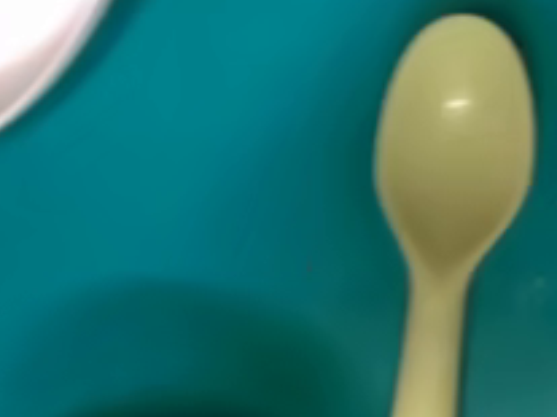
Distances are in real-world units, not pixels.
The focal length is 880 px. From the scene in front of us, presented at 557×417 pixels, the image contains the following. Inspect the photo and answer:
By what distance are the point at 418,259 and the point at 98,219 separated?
87 millimetres

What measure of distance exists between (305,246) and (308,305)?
0.050ft

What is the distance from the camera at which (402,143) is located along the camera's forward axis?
0.624 ft

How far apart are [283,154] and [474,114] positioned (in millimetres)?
49

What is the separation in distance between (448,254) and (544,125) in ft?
0.115

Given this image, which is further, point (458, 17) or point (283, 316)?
point (283, 316)

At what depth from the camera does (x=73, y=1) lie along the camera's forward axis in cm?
21.3

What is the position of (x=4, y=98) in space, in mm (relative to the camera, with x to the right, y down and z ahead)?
(-67, -27, 217)

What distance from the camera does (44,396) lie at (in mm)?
250

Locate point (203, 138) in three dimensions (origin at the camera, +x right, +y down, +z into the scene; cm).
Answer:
(-1.8, -1.7, 21.7)

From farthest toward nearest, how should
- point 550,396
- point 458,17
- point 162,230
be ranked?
point 162,230 > point 550,396 > point 458,17

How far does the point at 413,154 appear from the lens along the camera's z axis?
190 mm

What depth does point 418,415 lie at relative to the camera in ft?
0.671

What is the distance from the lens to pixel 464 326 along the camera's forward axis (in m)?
0.202

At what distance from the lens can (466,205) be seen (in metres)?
0.190

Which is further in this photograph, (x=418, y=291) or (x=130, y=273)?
(x=130, y=273)

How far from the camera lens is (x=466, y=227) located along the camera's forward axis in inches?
7.52

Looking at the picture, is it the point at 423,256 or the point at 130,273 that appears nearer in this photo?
the point at 423,256

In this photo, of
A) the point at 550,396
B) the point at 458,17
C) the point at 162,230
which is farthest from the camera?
the point at 162,230

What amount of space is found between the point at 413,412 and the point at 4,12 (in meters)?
0.141

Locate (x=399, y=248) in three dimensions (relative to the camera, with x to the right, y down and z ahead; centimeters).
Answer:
(2.9, 1.0, 20.7)

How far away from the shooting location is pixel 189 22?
21.1 cm

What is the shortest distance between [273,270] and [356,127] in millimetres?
42
